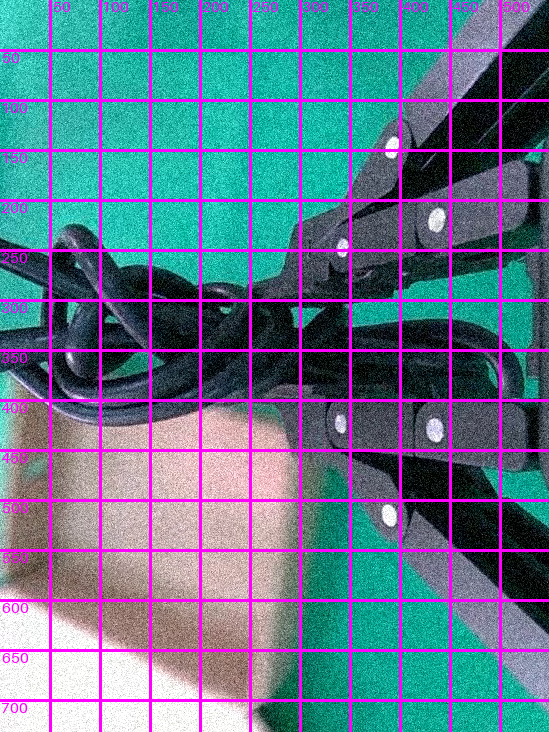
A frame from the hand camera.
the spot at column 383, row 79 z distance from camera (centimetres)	37.7
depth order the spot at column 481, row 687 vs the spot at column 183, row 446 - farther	spot at column 183, row 446
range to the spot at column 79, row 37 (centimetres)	47.5
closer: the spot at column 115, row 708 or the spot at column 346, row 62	spot at column 346, row 62
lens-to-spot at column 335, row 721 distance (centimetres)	40.1
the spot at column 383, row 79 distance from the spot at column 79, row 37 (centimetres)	26.0
